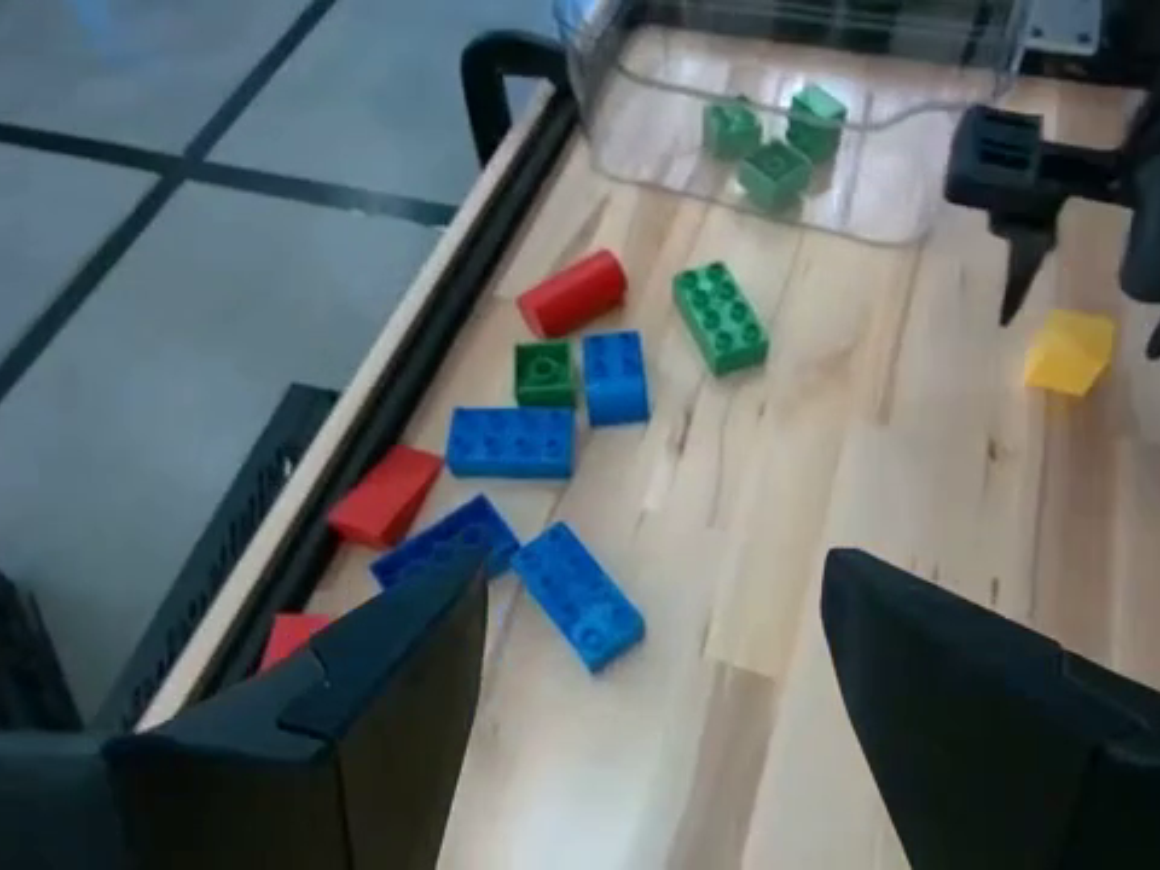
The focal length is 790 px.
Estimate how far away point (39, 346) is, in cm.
167.2
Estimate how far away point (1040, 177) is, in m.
0.322
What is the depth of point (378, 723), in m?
0.065
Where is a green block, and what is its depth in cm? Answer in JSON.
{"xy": [711, 303], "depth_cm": 43.9}
